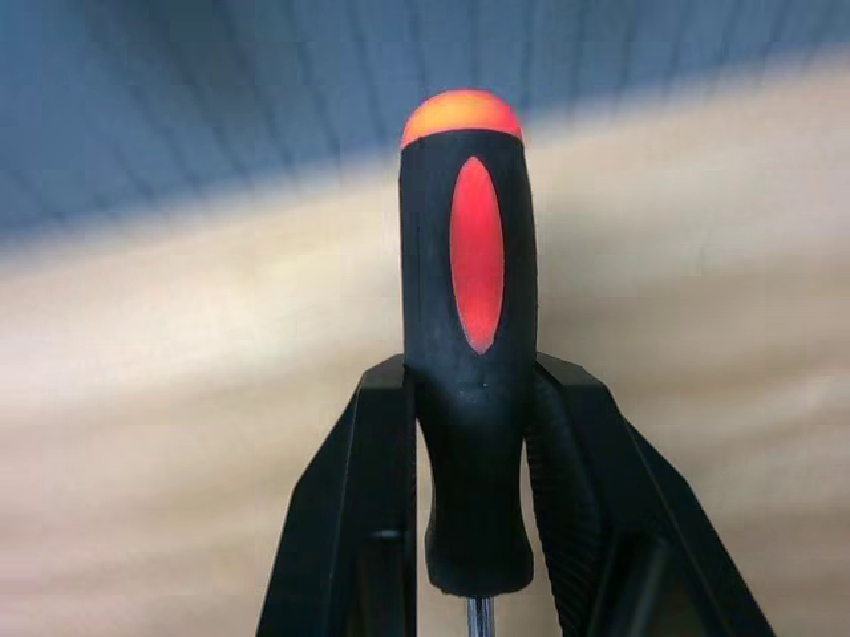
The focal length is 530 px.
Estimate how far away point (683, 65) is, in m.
0.24
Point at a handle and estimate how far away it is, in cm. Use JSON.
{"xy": [468, 222], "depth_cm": 8.4}
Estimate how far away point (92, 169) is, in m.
0.25
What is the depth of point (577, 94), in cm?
25.0
